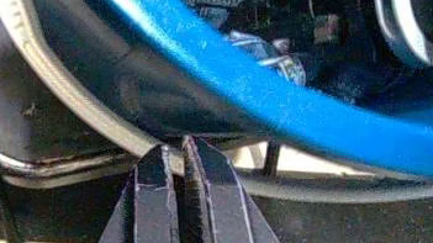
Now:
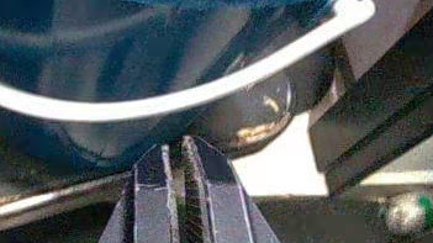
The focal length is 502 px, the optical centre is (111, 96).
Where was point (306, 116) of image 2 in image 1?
hidden
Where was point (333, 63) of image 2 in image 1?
hidden
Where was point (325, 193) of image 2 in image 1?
hidden
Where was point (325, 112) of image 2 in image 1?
hidden
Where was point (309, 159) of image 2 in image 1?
hidden
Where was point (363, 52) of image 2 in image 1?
out of view
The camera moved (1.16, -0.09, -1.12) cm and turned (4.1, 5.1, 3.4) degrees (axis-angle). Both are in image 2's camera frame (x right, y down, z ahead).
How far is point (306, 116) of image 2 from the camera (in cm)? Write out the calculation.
Match in image 1: hidden, so can't triangulate
Depth by eye ≈ 88.1 cm
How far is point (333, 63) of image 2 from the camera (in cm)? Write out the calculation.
Match in image 1: hidden, so can't triangulate
Depth by eye ≈ 89.0 cm
